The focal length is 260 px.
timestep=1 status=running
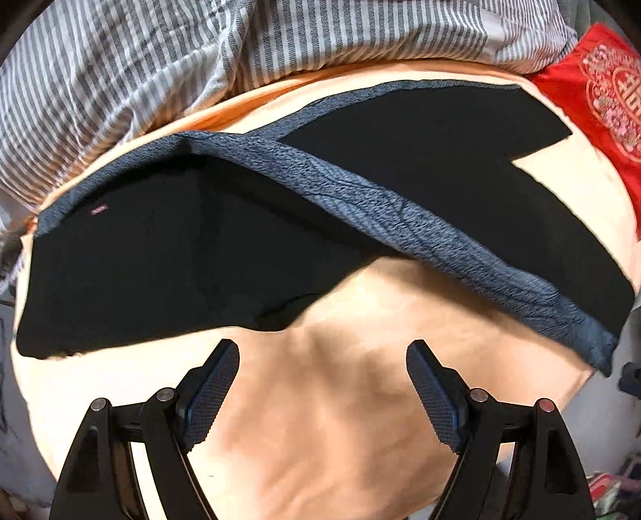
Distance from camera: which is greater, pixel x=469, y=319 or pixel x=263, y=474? pixel x=469, y=319
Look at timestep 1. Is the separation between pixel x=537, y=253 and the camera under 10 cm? No.
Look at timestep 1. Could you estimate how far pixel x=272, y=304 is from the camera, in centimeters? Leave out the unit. 17.3
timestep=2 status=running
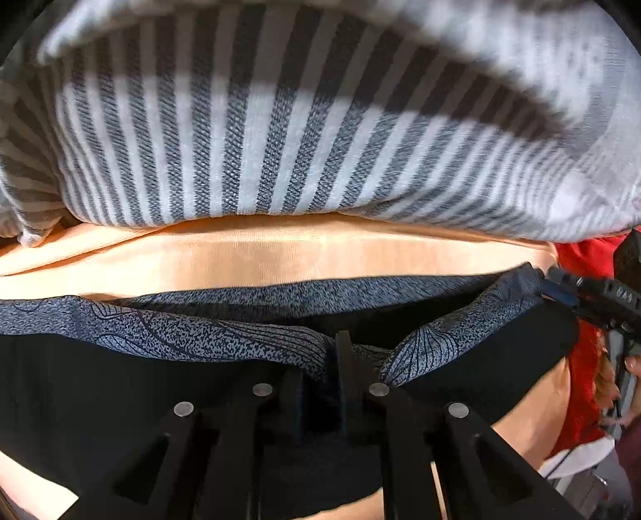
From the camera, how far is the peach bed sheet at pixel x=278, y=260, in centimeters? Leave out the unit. 16.3
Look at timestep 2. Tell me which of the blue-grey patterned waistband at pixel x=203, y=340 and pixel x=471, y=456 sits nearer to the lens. pixel x=471, y=456
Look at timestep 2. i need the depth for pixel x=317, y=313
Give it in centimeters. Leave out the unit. 16.4
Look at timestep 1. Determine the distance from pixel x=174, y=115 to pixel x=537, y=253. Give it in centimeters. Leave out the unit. 40.6
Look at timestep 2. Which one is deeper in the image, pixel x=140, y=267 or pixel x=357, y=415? pixel x=140, y=267
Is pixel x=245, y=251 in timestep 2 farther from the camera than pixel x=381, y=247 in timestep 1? No.
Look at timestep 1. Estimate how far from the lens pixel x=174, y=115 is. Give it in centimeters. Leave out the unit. 23.1
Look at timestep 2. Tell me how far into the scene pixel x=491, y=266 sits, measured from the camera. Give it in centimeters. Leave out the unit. 21.3
